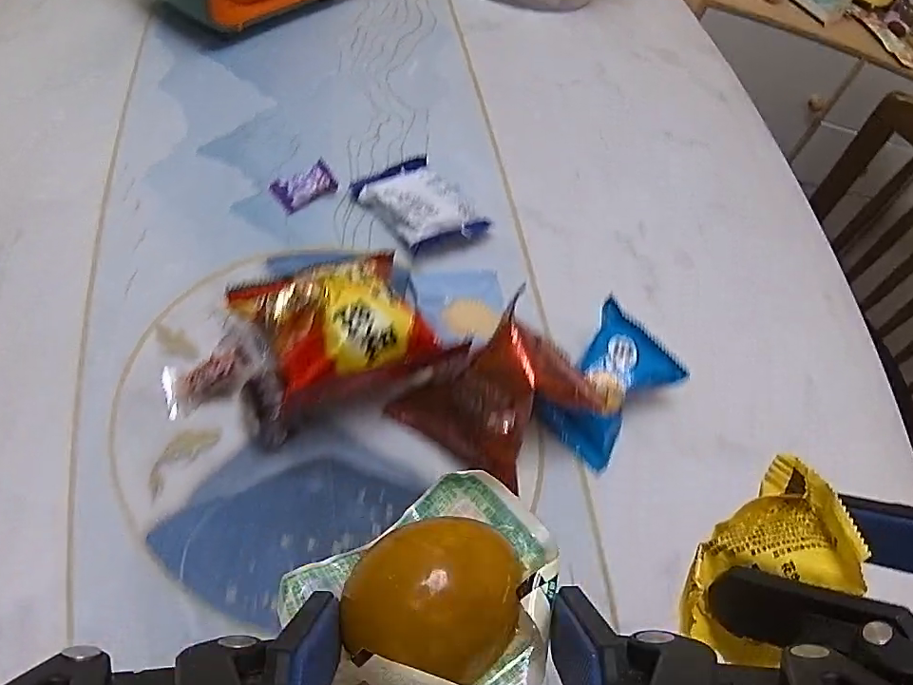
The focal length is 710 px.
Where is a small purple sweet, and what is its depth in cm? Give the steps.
Location: (304, 185)
Endpoints: (276, 200), (331, 173)
Apparent size = √((331 − 276)² + (200 − 173)²) = 61 px
Actual size ≈ 4.2 cm
Distance from the camera = focal length × actual size ÷ apparent size = 710 × 4.2 ÷ 61 = 48.9 cm
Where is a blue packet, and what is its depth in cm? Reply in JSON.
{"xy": [613, 375], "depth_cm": 41.0}
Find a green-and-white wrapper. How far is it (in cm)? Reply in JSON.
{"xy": [472, 497], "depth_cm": 17.2}
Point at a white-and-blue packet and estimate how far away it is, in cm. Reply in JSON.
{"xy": [419, 200], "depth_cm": 46.5}
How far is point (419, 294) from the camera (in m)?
0.440
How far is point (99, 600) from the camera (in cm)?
33.0
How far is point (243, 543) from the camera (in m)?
0.360
